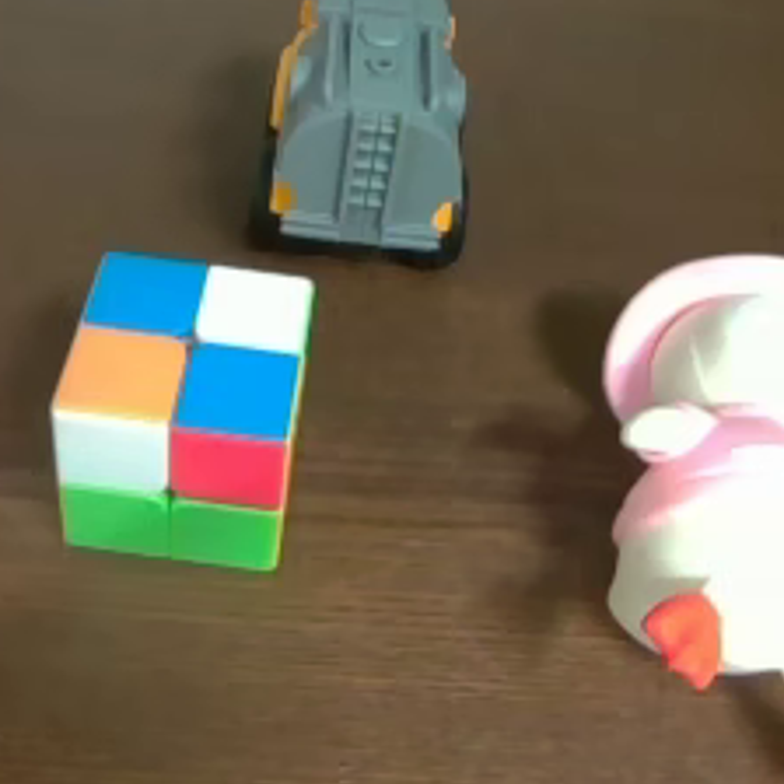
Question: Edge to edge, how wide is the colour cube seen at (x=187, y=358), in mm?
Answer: 50mm

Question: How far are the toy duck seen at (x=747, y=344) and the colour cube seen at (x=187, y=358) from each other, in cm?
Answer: 13cm

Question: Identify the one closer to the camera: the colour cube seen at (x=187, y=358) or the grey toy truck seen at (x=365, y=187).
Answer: The colour cube

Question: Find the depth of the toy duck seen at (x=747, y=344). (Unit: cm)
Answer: 27cm

